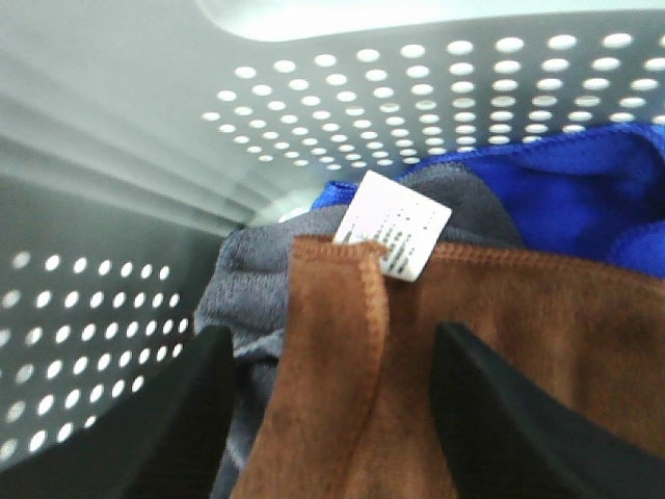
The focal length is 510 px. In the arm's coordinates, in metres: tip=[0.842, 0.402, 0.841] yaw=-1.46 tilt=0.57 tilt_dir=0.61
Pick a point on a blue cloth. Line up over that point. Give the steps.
Blue cloth: at (582, 191)
Where the gripper would land: (337, 357)
Gap right in the image ≈ 0.066 m
Gap up in the image ≈ 0.048 m
Image right, in the arm's axes = (cos(yaw), sin(yaw)) = (cos(-1.46), sin(-1.46)) = (0.111, -0.994)
Image up, in the arm's axes = (-sin(yaw), cos(yaw)) = (0.994, 0.111)
Move = gap right × image right + gap up × image up = 0.066 × (0.111, -0.994) + 0.048 × (0.994, 0.111) = (0.055, -0.060) m
Target = tip + move = (0.842, 0.402) + (0.055, -0.060) = (0.897, 0.342) m
Distance to move = √(0.055² + (-0.060)²) = 0.081 m
Lined up before the move (within 0.02 m)? 0.081 ≥ 0.02, so no
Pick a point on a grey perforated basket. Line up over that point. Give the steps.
Grey perforated basket: at (436, 84)
Where the gripper would land: (337, 357)
Gap right in the image ≈ 0.026 m
Gap up in the image ≈ 0.070 m
Image right, in the arm's axes = (cos(yaw), sin(yaw)) = (cos(-1.46), sin(-1.46)) = (0.111, -0.994)
Image up, in the arm's axes = (-sin(yaw), cos(yaw)) = (0.994, 0.111)
Move = gap right × image right + gap up × image up = 0.026 × (0.111, -0.994) + 0.070 × (0.994, 0.111) = (0.072, -0.018) m
Target = tip + move = (0.842, 0.402) + (0.072, -0.018) = (0.914, 0.384) m
Distance to move = √(0.072² + (-0.018)²) = 0.074 m
Lined up before the move (within 0.02 m)? 0.074 ≥ 0.02, so no
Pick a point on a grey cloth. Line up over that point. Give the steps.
Grey cloth: at (244, 286)
Where the gripper would land: (337, 357)
Gap right in the image ≈ -0.045 m
Gap up in the image ≈ 0.018 m
Image right, in the arm's axes = (cos(yaw), sin(yaw)) = (cos(-1.46), sin(-1.46)) = (0.111, -0.994)
Image up, in the arm's axes = (-sin(yaw), cos(yaw)) = (0.994, 0.111)
Move = gap right × image right + gap up × image up = -0.045 × (0.111, -0.994) + 0.018 × (0.994, 0.111) = (0.013, 0.047) m
Target = tip + move = (0.842, 0.402) + (0.013, 0.047) = (0.855, 0.449) m
Distance to move = √(0.013² + 0.047²) = 0.049 m
Lined up before the move (within 0.02 m)? 0.049 ≥ 0.02, so no
